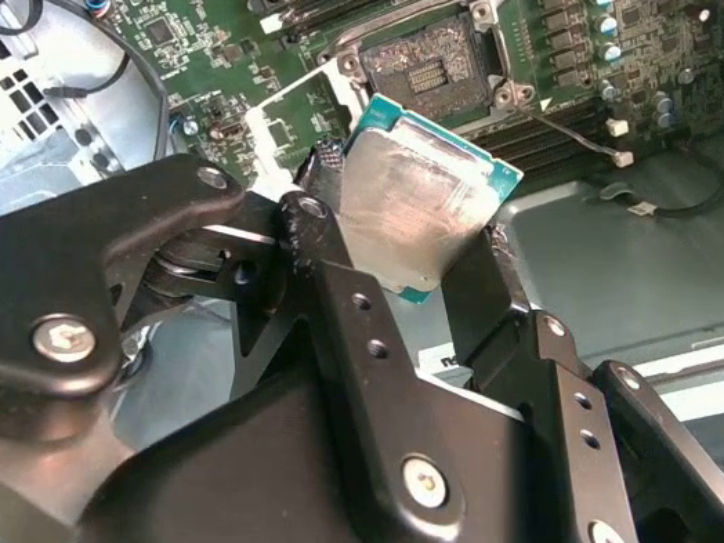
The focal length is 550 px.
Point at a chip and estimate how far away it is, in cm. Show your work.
Location: (405, 207)
Edges: (342, 167), (469, 237)
Size in pixels = √((469 − 342)² + (237 − 167)²) = 145 px
Physical size ≈ 4.0 cm
Distance = focal length × physical size ÷ size in pixels = 550 × 4.0 ÷ 145 = 15.2 cm
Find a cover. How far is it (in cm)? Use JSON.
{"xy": [290, 125], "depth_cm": 31.0}
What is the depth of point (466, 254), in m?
0.15
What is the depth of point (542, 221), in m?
0.32
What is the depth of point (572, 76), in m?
0.28
